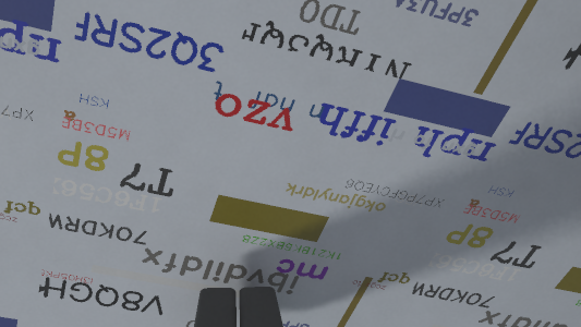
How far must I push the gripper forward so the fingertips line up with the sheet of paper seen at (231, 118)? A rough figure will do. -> about 6mm
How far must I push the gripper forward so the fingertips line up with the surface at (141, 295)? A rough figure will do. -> about 6mm
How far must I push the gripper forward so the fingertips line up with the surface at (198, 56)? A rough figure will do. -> about 6mm
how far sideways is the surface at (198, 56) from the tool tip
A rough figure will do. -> left: 7mm
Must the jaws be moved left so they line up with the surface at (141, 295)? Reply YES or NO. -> YES
